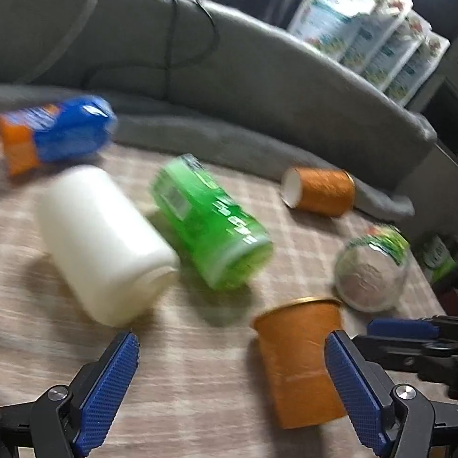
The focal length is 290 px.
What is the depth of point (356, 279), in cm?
29.7
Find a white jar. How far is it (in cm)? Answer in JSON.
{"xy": [113, 259], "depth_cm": 15.6}
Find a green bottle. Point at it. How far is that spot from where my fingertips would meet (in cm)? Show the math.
Where the fingertips would meet: pixel (231, 332), depth ≈ 13.1 cm
Green bottle: pixel (228, 246), depth ≈ 21.8 cm
Forward = object depth − fingertip depth = 21.8 − 13.1 = 8.7 cm
Right of the fingertips ≈ -0.3 cm
Down from the fingertips ≈ -4.3 cm
Straight-line distance = √(forward² + right² + down²) = √(8.7² + (-0.3)² + (-4.3)²) = 9.7 cm
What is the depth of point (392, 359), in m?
0.133
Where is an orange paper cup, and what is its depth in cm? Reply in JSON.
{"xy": [293, 331], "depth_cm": 18.8}
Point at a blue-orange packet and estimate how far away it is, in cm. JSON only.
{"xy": [76, 127], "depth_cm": 23.8}
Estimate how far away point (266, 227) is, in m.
0.348
